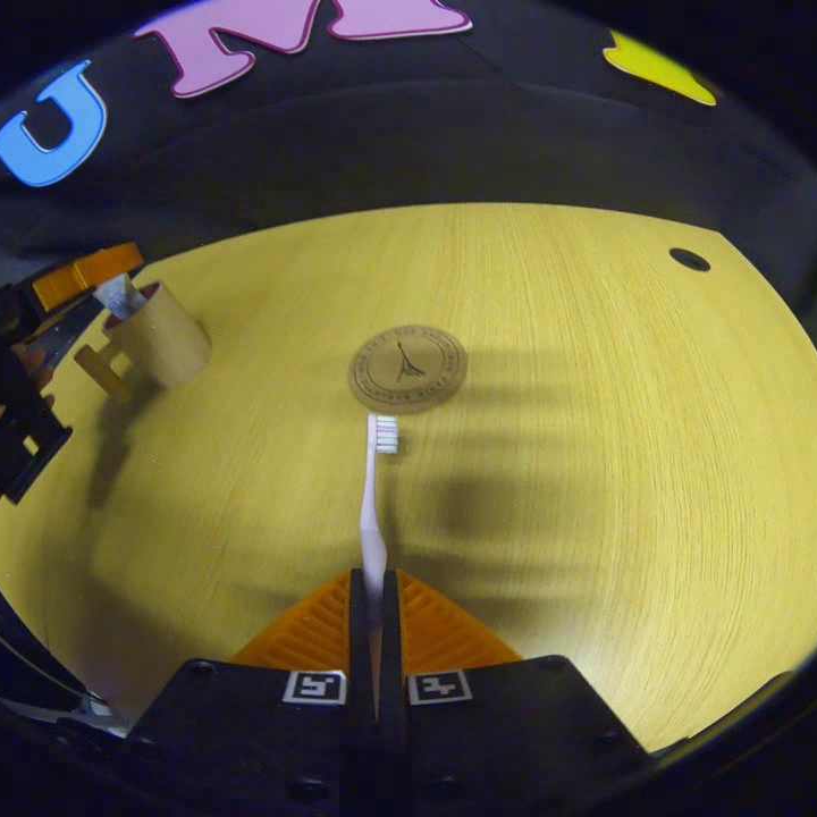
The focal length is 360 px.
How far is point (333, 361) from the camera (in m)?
0.321
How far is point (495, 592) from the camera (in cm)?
18.2
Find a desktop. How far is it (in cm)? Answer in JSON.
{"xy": [654, 454], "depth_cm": 19.1}
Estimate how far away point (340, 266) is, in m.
0.409
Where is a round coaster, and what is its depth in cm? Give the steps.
Pixel: (407, 368)
Opposite edges: (352, 390), (463, 348)
Size in the image = √((463 − 352)² + (390 − 348)²) = 119 px
True size ≈ 10.1 cm
Distance = focal length × true size ÷ size in the image = 360 × 10.1 ÷ 119 = 30.6 cm
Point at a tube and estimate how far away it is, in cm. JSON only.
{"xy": [121, 298], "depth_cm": 28.6}
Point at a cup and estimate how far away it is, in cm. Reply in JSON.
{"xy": [159, 338], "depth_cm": 30.9}
